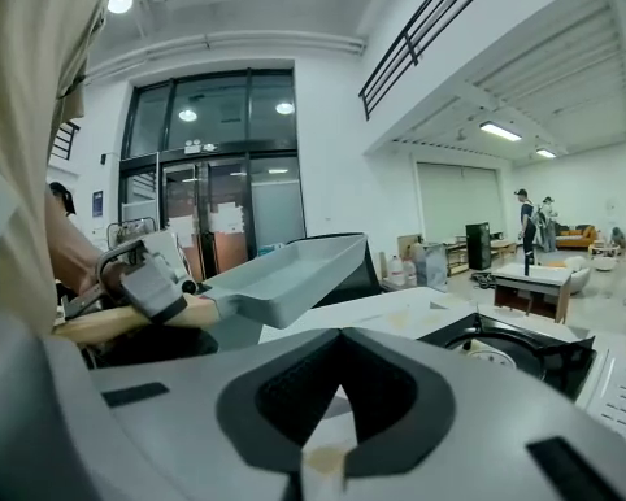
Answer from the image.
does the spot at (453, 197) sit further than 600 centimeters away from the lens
No
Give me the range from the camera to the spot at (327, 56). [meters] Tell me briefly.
The range from the camera to the spot at (327, 56) is 2.907 meters.
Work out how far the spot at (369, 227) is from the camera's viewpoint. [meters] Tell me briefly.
The spot at (369, 227) is at a depth of 3.428 meters.
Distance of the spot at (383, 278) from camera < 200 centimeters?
No
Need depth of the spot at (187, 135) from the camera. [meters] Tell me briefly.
The estimated depth of the spot at (187, 135) from the camera is 2.974 meters.
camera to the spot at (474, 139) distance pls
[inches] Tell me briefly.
Seen from the camera, the spot at (474, 139) lies at a depth of 112.8 inches.
